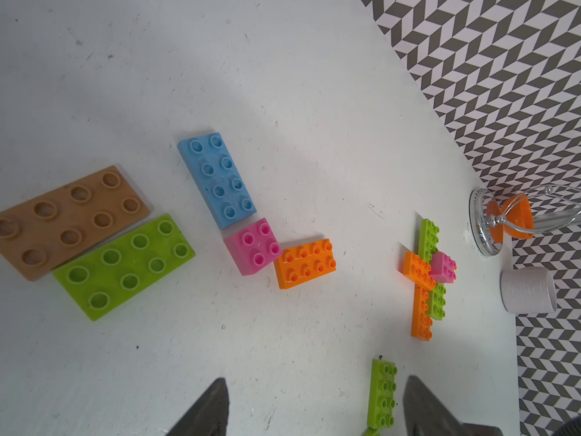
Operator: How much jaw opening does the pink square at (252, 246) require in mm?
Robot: 38 mm.
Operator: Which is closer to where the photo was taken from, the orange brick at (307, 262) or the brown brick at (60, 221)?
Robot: The brown brick.
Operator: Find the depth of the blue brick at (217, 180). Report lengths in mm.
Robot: 196 mm.
